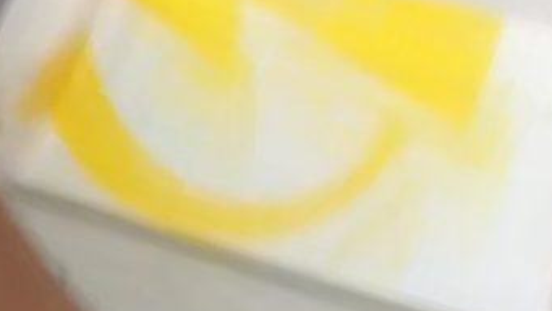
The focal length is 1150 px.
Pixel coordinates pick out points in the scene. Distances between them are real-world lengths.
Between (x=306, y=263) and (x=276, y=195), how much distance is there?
2.6 cm

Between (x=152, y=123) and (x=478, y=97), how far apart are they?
109 millimetres

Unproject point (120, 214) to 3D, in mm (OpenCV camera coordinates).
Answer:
(-49, 19, 364)

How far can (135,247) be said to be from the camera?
359 mm

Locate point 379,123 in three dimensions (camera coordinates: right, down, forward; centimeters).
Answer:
(3.4, -1.0, 38.3)

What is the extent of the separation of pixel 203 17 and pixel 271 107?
0.043 meters

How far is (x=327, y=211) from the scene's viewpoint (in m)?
0.368

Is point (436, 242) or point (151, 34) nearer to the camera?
point (436, 242)

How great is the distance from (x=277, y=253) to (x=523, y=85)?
10.5 centimetres

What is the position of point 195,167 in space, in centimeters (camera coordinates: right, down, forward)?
(-2.7, 0.4, 37.8)

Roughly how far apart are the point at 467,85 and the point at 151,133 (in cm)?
10.7

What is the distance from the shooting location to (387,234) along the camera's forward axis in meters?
0.365

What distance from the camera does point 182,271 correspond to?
1.170ft

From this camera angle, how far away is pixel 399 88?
1.278ft

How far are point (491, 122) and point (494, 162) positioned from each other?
0.58 inches

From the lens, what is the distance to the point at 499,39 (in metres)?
0.400

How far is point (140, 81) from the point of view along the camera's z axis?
0.392 meters

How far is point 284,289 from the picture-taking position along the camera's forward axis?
354 millimetres

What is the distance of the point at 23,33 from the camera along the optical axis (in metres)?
0.401
